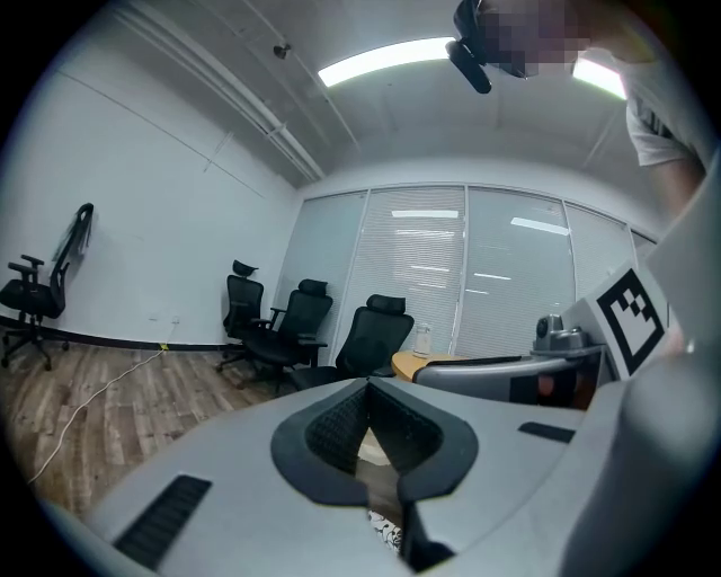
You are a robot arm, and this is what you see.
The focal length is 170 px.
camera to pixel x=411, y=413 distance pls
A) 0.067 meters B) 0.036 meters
A
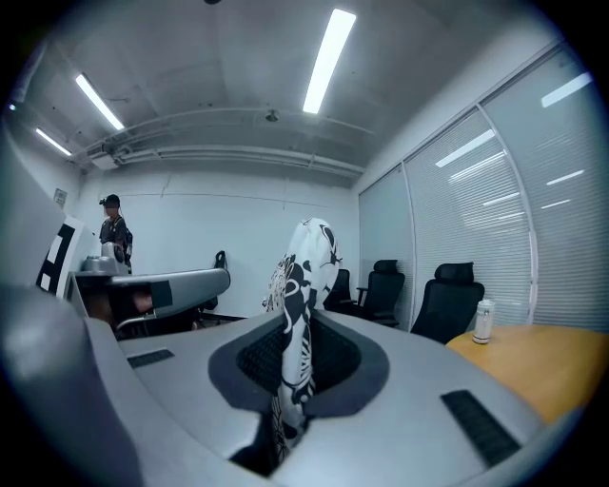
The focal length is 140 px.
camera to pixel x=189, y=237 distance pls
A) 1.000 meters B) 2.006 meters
B
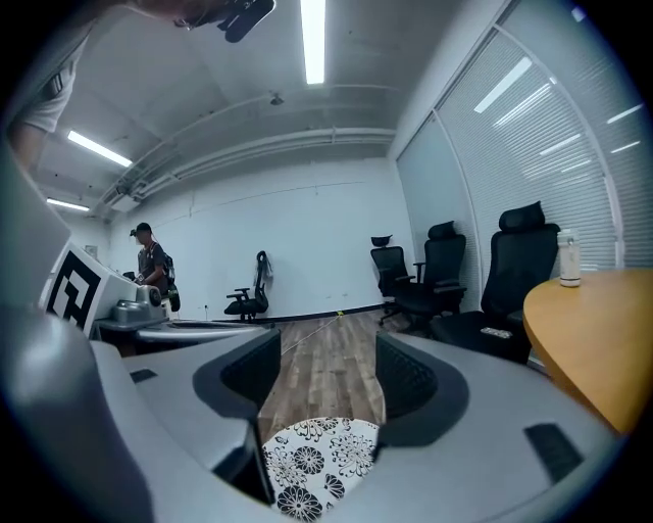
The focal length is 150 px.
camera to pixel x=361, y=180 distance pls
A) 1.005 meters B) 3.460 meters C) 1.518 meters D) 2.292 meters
D
